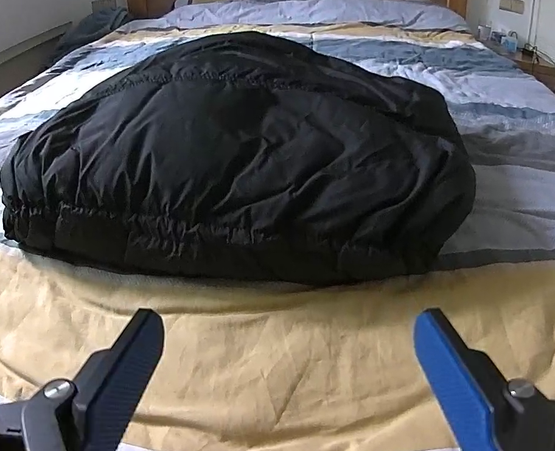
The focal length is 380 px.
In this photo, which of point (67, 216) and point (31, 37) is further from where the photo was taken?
point (31, 37)

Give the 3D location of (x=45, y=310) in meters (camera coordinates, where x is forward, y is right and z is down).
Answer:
(0.315, -0.231, 0.086)

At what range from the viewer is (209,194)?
0.979 feet

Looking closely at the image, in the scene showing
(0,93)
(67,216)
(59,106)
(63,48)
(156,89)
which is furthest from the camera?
(63,48)

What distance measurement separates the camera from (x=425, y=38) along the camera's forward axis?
122.1 cm

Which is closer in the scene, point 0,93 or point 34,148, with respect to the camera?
point 34,148

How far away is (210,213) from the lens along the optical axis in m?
0.300

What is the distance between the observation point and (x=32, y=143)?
34.4 centimetres

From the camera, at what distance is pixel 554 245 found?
1.152 feet

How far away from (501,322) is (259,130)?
281 millimetres

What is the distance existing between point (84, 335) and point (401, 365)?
275mm

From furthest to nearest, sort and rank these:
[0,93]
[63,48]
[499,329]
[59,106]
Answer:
1. [63,48]
2. [0,93]
3. [59,106]
4. [499,329]

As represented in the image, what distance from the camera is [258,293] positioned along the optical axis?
0.329 m

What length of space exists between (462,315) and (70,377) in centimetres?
34.1

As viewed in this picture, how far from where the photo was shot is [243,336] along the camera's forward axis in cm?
29.8

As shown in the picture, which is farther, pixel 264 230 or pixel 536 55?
pixel 536 55

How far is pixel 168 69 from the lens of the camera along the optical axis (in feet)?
1.283

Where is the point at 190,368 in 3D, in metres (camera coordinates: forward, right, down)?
(0.274, -0.068, 0.113)

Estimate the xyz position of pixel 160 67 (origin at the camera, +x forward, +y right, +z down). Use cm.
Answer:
(40.1, -14.1, -18.6)

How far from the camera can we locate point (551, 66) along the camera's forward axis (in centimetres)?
141.1

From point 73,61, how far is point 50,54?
0.875 m

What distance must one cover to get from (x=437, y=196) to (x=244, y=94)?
202mm

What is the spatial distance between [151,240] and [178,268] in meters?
0.034
